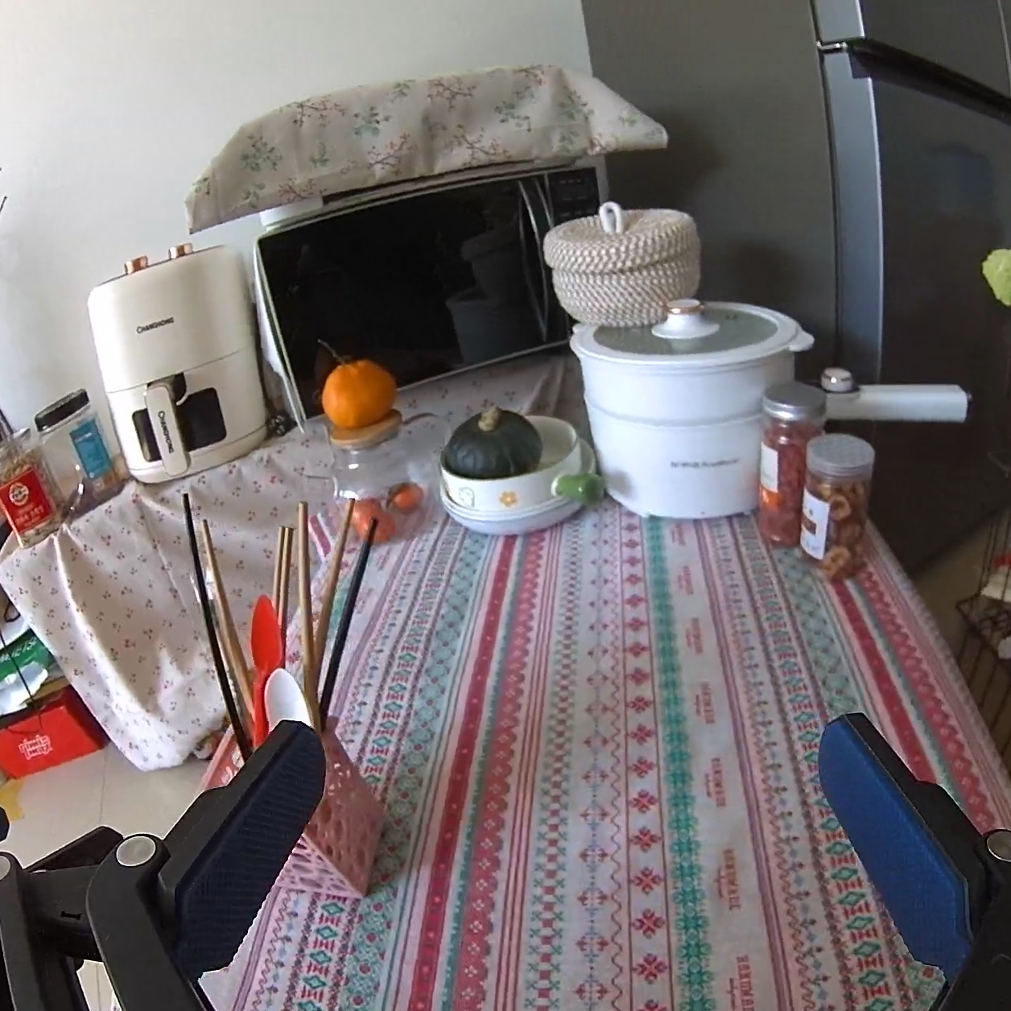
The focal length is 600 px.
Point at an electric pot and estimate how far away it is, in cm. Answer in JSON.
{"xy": [674, 390], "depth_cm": 52.2}
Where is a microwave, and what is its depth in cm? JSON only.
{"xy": [423, 278], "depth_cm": 68.3}
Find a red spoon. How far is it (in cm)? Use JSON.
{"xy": [267, 648], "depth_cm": 28.3}
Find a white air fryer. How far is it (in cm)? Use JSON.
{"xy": [173, 332], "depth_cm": 59.7}
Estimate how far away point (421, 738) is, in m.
0.424
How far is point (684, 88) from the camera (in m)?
0.712
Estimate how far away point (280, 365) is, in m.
0.651
